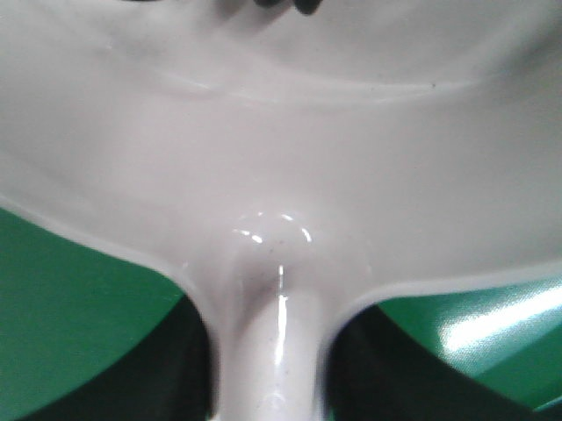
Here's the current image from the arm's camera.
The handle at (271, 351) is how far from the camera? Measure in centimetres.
9.0

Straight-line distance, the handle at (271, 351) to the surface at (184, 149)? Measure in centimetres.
6.1

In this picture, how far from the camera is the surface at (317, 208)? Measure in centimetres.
11.2

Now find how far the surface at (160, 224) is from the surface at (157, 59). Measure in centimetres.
5.3

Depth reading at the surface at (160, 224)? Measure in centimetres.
11.3

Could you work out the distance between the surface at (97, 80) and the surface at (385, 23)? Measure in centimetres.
8.5

